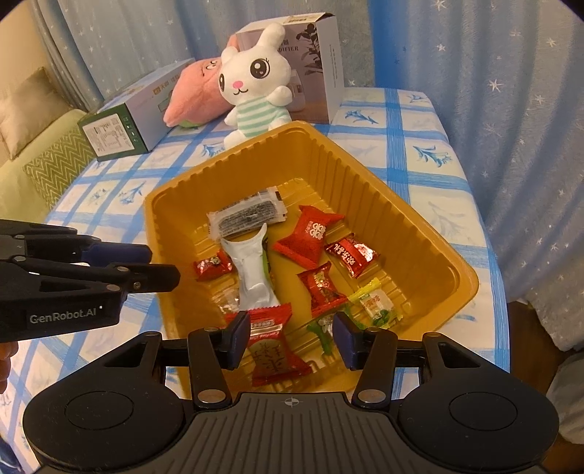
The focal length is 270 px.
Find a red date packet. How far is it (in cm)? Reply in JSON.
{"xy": [303, 245], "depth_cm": 26.0}
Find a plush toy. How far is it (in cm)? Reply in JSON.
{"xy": [254, 76], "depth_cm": 30.8}
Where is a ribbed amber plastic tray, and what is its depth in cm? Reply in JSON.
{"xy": [429, 282], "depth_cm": 19.7}
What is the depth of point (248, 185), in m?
0.321
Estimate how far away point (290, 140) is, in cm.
30.8
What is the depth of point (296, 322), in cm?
23.5
